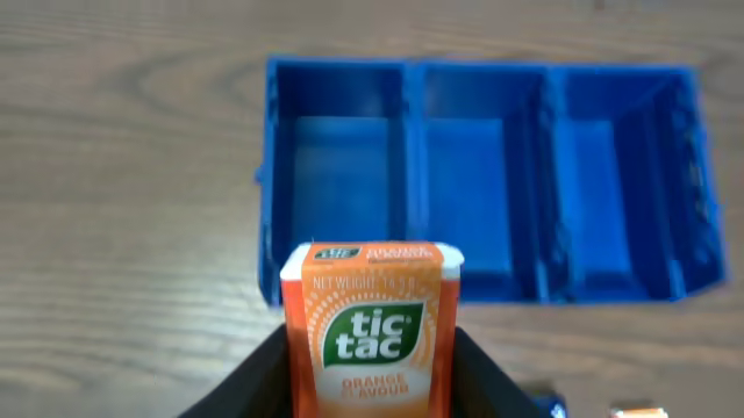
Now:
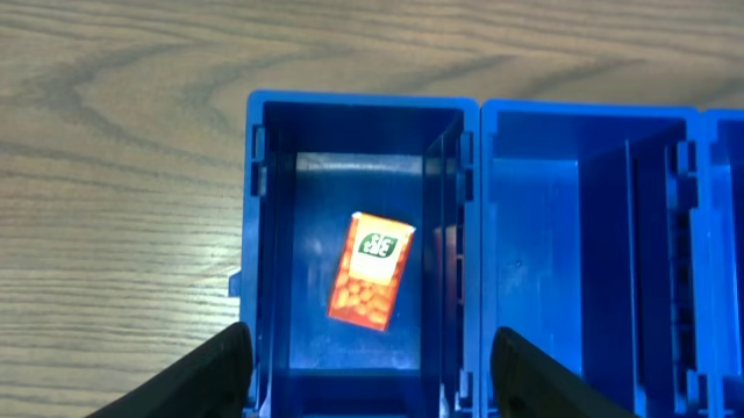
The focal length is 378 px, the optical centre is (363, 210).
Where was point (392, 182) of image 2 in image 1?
[365, 138]
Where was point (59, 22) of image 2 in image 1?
[127, 35]
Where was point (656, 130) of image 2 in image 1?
[532, 83]
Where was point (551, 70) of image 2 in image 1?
[477, 60]
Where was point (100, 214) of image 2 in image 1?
[154, 165]
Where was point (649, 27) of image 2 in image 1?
[544, 30]
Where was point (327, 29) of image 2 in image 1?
[316, 36]
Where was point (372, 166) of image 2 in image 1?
[350, 127]
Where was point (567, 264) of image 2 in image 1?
[495, 192]
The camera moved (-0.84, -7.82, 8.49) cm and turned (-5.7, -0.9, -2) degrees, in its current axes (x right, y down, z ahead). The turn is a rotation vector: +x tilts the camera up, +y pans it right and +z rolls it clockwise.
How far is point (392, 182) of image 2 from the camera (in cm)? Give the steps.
Match in image 1: (365, 138)
Lens distortion: small
Without the rotation = (365, 138) rotated by (5.7, 0.9, 2) degrees = (374, 98)
Parallax in y = 98 - 182 = -84 px
Pixels from centre = 98 - 210 = -112 px
Depth = (focal length × move down - pixels from centre × move ahead) / parallax = (378 × (-7.82) - (-112) × 8.49) / (-84) = (-2955.96 - (-950.88)) / (-84) = -2005.08 / (-84) = 23.9 cm
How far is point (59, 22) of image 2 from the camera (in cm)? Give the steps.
Match in image 1: (127, 35)
Lens distortion: small
Without the rotation = (127, 35) rotated by (5.7, 0.9, 2) degrees = (130, -20)
Parallax in x = 130 - 59 = 71 px
Pixels from centre = 130 - 363 = -233 px
Depth = (focal length × move right - pixels from centre × move ahead) / parallax = (378 × (-0.84) - (-233) × 8.49) / 71 = (-317.52 - (-1978.17)) / 71 = 1660.65 / 71 = 23.4 cm
